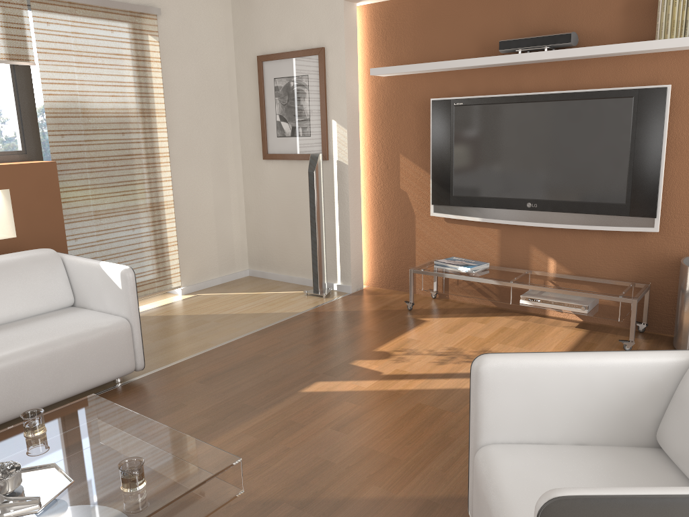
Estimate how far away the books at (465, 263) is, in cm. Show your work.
Edges: (435, 260), (485, 268)
Physical size: about 37.0 cm
Size in the image = sqrt((485 - 435)^2 + (268 - 260)^2) = 51 px
Focal length: about 600 px
Distance from the camera = focal length * physical size / size in the image = 600 * 37.0 / 51 = 435.3 cm
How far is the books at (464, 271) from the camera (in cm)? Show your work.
Edges: (433, 268), (488, 270)
Physical size: about 39.7 cm
Size in the image = sqrt((488 - 433)^2 + (270 - 268)^2) = 55 px
Distance from the camera = focal length * physical size / size in the image = 600 * 39.7 / 55 = 433.1 cm
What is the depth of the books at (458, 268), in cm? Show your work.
Edges: (434, 268), (489, 267)
Physical size: about 39.9 cm
Size in the image = sqrt((489 - 434)^2 + (268 - 267)^2) = 55 px
Distance from the camera = focal length * physical size / size in the image = 600 * 39.9 / 55 = 435.3 cm
